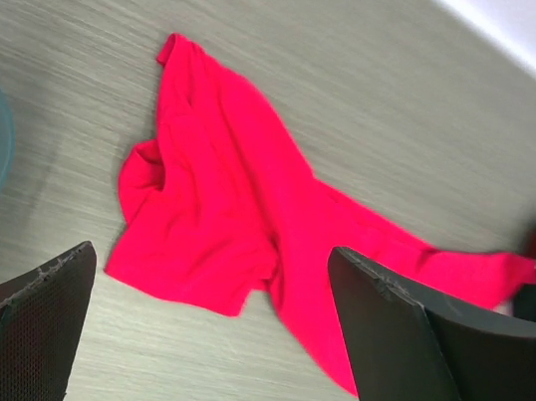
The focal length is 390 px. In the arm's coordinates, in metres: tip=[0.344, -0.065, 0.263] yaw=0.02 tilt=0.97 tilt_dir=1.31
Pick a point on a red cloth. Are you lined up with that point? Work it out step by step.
Red cloth: at (230, 215)
Spot straight below the gripper: (122, 234)
Gap right in the picture ≈ 0.107 m
Gap up in the picture ≈ 0.018 m
Picture right, in the arm's axes = (cos(yaw), sin(yaw)) = (cos(0.02), sin(0.02)) = (1.000, 0.020)
Picture up, in the arm's axes = (-sin(yaw), cos(yaw)) = (-0.020, 1.000)
Move = gap right × picture right + gap up × picture up = 0.107 × (1.000, 0.020) + 0.018 × (-0.020, 1.000) = (0.107, 0.020) m
Target = tip + move = (0.344, -0.065) + (0.107, 0.020) = (0.451, -0.045) m
Distance to move = √(0.107² + 0.020²) = 0.109 m
Lined up (within 0.02 m)? 0.109 ≥ 0.02, so no
